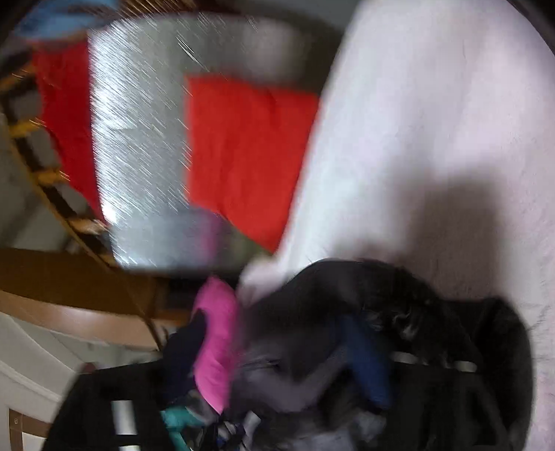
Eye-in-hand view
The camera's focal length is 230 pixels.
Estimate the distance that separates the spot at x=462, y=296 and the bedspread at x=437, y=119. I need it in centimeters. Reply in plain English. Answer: That's roughly 12.8cm.
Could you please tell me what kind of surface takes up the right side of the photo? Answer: It is a broad, pale fabric surface that looks like a bed.
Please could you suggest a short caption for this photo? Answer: Blurry, tilted view of fabrics in a room
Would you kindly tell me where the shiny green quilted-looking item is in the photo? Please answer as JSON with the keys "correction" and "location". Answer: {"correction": "The shiny quilted-looking item is silver, not green.", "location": "upper left"}
